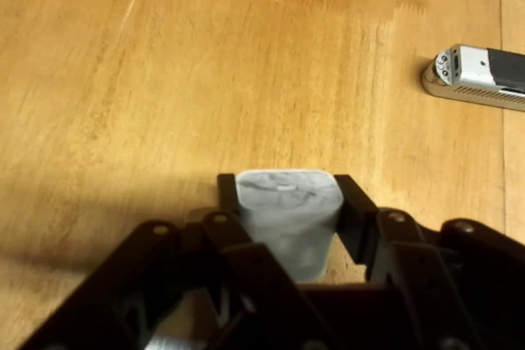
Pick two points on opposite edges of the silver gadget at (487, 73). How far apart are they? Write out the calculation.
Actual size ≈ 3.1 cm
Opposite edges: (483, 103), (492, 49)
Apparent size = sqrt((492 - 483)^2 + (103 - 49)^2) = 55 px
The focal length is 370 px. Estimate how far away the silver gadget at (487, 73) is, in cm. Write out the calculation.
Distance from the camera = focal length * actual size / apparent size = 370 * 3.1 / 55 = 20.9 cm
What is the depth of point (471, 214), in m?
0.212
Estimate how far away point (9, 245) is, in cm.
17.2
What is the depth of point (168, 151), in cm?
19.4
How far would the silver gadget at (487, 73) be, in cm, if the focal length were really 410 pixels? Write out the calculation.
Distance from the camera = focal length * actual size / apparent size = 410 * 3.1 / 55 = 23.1 cm
